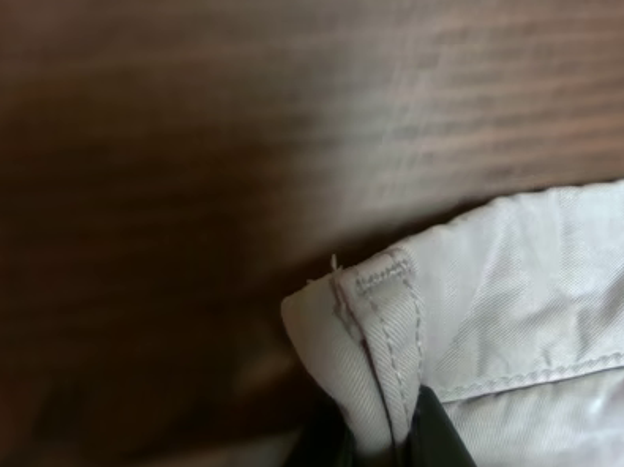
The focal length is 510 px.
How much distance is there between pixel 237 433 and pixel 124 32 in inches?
3.02

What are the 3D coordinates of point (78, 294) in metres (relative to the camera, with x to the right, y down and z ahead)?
(-0.041, 0.011, 0.097)

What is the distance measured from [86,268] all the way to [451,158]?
0.229 ft

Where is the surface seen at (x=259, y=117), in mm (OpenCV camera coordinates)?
(-9, -21, 96)

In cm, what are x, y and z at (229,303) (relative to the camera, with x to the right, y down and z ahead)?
(-1.5, 1.3, 9.9)

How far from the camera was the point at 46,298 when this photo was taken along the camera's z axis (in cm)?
9.7

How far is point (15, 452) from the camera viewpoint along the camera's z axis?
10.1 centimetres

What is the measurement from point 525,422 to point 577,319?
0.025 m

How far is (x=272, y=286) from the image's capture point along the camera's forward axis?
99mm

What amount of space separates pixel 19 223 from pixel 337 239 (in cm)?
5.5

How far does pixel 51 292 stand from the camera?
0.097 meters

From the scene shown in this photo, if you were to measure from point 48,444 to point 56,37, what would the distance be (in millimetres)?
73

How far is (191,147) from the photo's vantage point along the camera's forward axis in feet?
0.314

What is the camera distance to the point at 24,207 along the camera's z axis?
0.311ft

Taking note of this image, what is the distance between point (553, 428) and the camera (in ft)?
0.351

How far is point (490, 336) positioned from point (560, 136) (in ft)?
0.144

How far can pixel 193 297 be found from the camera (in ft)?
0.323

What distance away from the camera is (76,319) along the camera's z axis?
9.8 cm
